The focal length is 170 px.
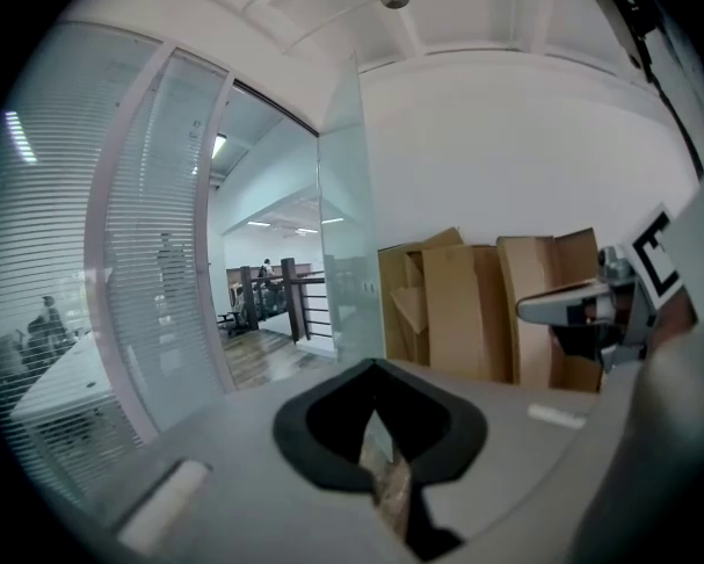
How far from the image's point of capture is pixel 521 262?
0.690 metres

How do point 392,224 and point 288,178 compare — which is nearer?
point 392,224

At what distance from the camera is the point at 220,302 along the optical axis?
11.085ft

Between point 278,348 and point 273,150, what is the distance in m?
2.915

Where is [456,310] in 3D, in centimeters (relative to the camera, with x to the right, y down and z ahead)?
(56.2, 16.0, 85.0)

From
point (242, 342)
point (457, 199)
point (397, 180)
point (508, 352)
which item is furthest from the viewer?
point (242, 342)

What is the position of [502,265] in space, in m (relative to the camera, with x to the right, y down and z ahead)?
(0.777, -0.080, 0.720)

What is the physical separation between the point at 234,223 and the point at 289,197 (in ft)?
5.029

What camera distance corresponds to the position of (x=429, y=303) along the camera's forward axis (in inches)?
36.42

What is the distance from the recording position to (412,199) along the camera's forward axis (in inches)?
46.28

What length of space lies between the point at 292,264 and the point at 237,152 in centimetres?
251.2

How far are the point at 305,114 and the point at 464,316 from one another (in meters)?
1.823

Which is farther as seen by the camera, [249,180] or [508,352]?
[249,180]

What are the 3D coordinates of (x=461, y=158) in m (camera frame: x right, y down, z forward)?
(0.776, -0.890, 0.951)

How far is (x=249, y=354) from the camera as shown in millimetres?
2125

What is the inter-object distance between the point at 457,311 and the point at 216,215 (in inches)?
182.04

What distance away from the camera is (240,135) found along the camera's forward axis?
2059mm

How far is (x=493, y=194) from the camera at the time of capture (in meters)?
0.888

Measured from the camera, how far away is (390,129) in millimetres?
1178

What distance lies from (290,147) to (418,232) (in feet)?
6.984

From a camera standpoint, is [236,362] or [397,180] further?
[236,362]

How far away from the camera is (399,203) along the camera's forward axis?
1231 millimetres

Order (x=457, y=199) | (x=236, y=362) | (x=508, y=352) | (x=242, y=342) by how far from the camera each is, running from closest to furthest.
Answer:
(x=508, y=352)
(x=457, y=199)
(x=236, y=362)
(x=242, y=342)
